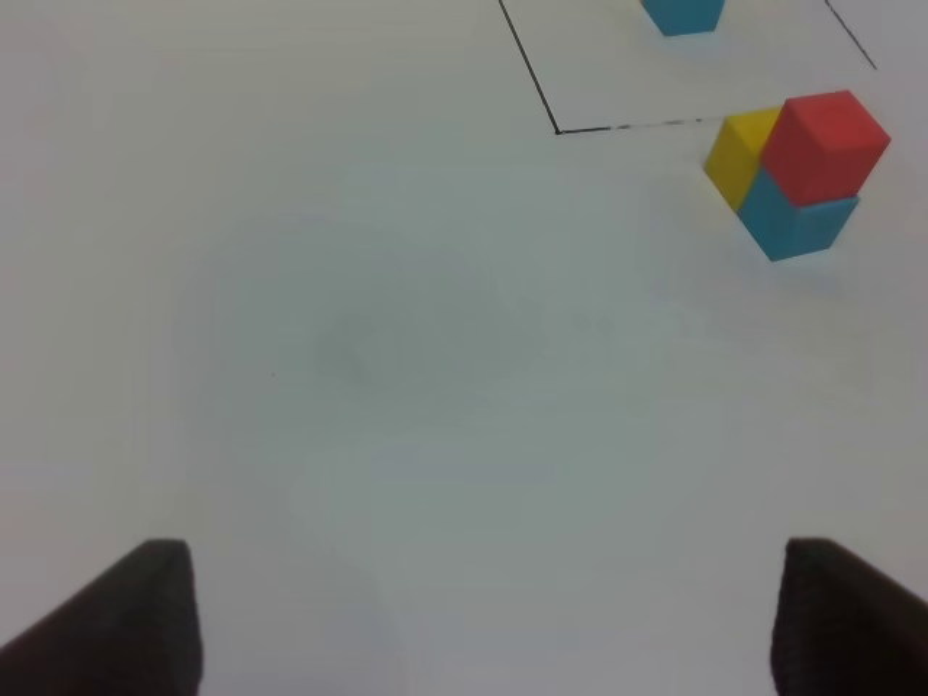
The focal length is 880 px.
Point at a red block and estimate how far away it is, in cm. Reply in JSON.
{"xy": [827, 144], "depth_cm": 43.6}
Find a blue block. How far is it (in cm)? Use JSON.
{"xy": [788, 231], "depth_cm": 47.3}
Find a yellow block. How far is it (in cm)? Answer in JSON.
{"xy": [732, 166], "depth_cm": 49.5}
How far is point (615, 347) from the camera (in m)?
0.44
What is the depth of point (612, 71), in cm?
57.7
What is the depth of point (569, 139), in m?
0.53
